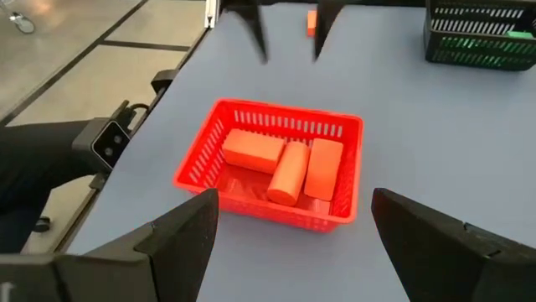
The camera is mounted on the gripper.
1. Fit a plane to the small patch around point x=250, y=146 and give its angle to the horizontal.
About 3°.
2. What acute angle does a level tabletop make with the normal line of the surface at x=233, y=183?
About 86°.
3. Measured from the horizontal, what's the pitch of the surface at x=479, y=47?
About 86°.
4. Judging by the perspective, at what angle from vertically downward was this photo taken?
About 38°.
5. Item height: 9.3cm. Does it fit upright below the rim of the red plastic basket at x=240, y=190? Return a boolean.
False
